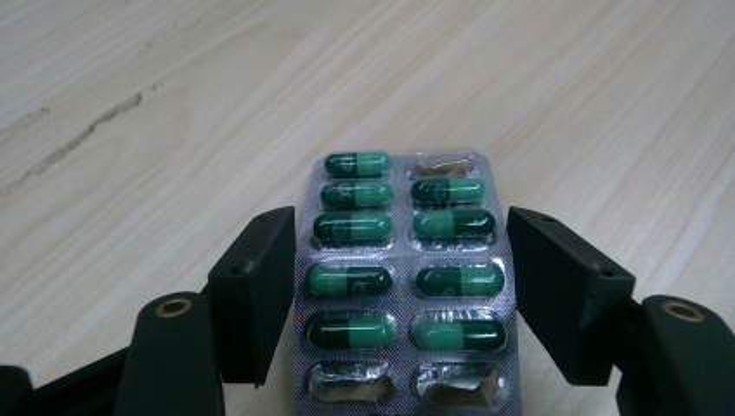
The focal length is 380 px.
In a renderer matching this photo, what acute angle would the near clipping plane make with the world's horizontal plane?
23°
